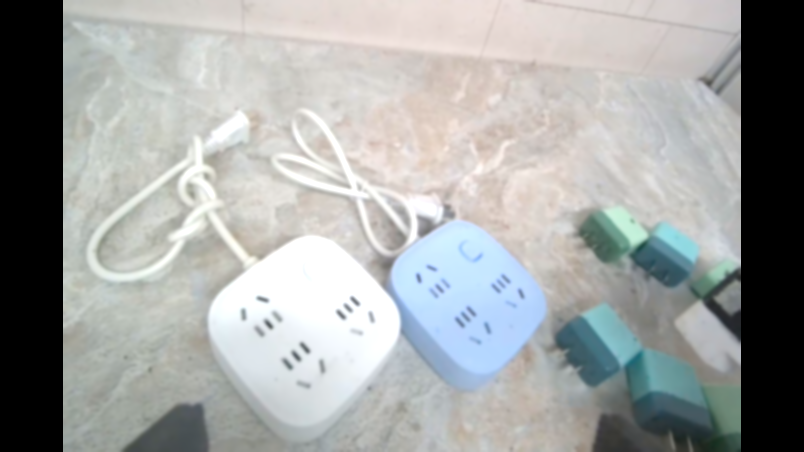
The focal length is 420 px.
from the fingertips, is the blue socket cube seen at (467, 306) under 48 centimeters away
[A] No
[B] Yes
B
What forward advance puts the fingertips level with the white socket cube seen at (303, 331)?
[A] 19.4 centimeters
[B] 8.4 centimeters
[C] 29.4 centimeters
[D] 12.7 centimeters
D
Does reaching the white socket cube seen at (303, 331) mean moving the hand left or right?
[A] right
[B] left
B
